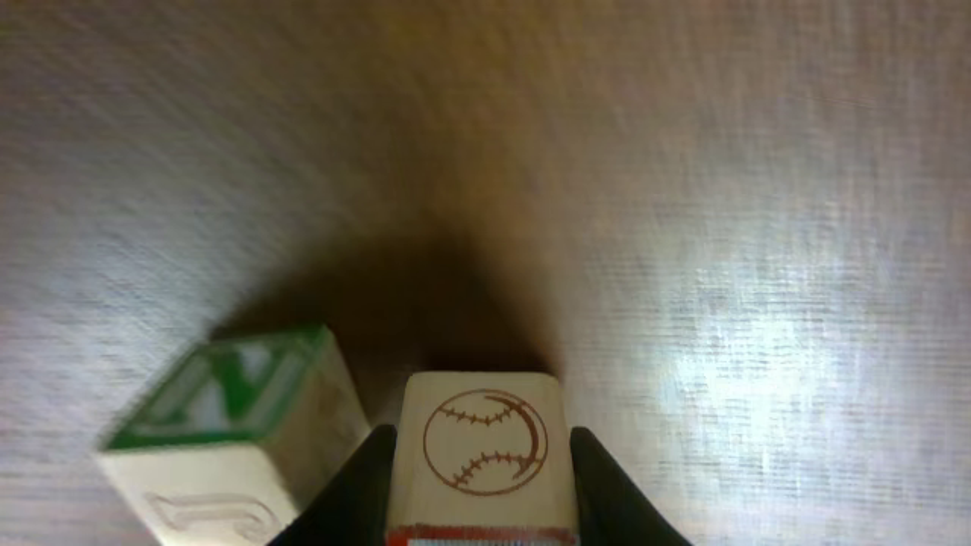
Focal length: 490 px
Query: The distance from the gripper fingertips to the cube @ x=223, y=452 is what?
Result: About 45 millimetres
